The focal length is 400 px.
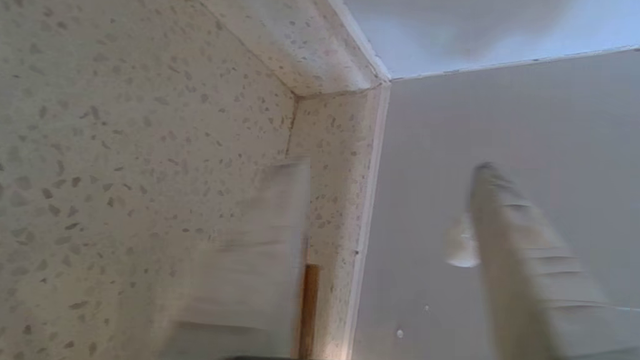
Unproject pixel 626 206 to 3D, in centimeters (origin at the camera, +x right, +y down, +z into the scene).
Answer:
(13.7, 1.2, 16.8)

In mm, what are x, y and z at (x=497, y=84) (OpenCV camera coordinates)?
(93, -50, 205)

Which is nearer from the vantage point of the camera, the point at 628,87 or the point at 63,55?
the point at 63,55

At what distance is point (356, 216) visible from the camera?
200mm

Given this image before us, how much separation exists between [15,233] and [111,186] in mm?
31

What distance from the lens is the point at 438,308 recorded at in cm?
18.4

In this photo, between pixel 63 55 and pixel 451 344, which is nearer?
pixel 63 55

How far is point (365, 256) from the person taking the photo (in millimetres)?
199

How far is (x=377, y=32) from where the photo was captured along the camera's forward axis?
7.71 inches

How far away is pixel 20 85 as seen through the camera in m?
0.118

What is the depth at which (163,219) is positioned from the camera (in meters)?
0.157

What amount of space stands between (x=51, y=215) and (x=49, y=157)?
0.056ft

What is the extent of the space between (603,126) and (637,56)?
0.040 metres

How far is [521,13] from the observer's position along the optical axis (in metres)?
0.177

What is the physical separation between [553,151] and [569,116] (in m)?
0.019

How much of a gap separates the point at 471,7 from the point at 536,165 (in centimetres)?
8.0

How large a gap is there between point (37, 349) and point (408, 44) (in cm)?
19.1

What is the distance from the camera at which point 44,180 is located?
123 millimetres

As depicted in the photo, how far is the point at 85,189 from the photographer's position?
0.133 m

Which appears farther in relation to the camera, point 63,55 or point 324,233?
point 324,233

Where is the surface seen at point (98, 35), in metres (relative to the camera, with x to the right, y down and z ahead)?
(-0.072, -0.047, 0.138)
